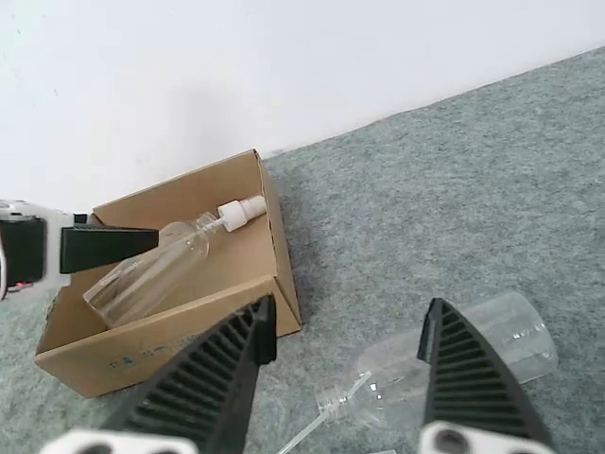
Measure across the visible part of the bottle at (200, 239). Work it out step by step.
Actual span ≈ 16.4 cm
Opposite edges: (103, 319), (254, 196)
Span in the image = √((254 - 103)² + (319 - 196)²) = 195 px
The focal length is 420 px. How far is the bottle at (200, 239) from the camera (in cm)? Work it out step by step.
Distance from the camera = focal length × actual span / span in the image = 420 × 16.4 / 195 = 35.3 cm
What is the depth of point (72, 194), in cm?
51.8
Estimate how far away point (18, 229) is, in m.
0.217
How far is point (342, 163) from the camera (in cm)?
41.5
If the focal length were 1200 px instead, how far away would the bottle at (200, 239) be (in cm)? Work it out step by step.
Distance from the camera = focal length × actual span / span in the image = 1200 × 16.4 / 195 = 100.9 cm
